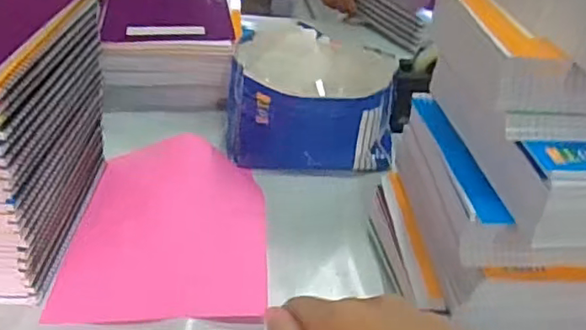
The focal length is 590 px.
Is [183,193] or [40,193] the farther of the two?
[183,193]

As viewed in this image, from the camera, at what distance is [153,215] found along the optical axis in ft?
2.135

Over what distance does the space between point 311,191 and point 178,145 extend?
169 millimetres

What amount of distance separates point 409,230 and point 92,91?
1.236 ft

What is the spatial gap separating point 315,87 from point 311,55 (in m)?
0.047

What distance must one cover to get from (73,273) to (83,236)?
0.143 feet

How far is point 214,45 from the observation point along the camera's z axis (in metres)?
0.827

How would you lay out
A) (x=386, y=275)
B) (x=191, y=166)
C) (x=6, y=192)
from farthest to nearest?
1. (x=191, y=166)
2. (x=386, y=275)
3. (x=6, y=192)

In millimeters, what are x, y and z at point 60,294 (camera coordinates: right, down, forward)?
(-226, 125, 575)

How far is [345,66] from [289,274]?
361 mm

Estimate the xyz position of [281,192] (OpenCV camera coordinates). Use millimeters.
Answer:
(-14, 33, 721)

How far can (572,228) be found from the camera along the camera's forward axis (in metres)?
0.428

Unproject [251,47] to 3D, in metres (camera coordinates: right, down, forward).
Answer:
(-0.055, -0.156, 0.790)

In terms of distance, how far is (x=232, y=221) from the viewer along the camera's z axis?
675 mm

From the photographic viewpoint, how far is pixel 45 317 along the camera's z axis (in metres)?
0.559

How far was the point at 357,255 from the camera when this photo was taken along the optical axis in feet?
2.239

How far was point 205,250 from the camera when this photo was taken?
0.653m

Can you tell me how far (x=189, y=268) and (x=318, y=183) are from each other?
0.196 m

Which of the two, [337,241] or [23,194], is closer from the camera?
[23,194]

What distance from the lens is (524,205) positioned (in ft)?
1.387

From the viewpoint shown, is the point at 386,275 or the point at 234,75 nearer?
the point at 386,275

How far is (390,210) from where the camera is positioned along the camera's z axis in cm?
63.0

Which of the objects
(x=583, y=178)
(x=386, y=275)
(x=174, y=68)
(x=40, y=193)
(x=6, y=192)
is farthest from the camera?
(x=174, y=68)
